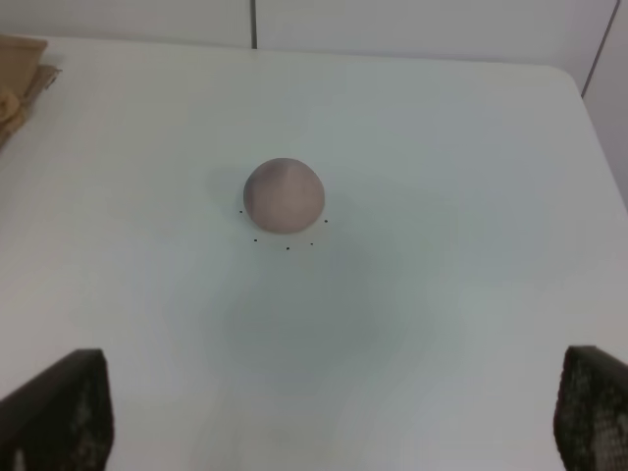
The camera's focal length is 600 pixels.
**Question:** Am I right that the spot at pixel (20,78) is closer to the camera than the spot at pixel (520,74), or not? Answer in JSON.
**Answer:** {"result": true}

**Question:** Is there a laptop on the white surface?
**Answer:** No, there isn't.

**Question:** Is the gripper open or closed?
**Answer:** The gripper is open.

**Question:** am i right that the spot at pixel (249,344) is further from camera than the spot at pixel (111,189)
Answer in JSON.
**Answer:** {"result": false}

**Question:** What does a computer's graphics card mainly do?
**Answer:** It mainly processes and renders the images shown on the screen.

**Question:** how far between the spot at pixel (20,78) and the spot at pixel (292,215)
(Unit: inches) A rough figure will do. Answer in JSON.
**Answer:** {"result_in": 12}

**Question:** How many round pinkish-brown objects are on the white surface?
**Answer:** There is one round pinkish-brown object.

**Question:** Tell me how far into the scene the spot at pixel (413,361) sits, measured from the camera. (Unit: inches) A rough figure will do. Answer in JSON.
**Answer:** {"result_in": 17}

